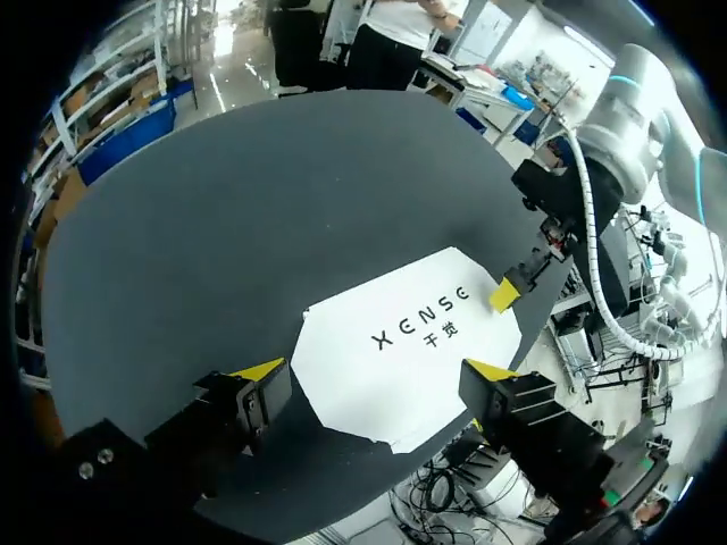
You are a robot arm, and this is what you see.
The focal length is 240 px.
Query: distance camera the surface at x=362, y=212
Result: 324 mm
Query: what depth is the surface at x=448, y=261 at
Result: 296 mm
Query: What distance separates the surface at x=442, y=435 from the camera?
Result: 238 mm
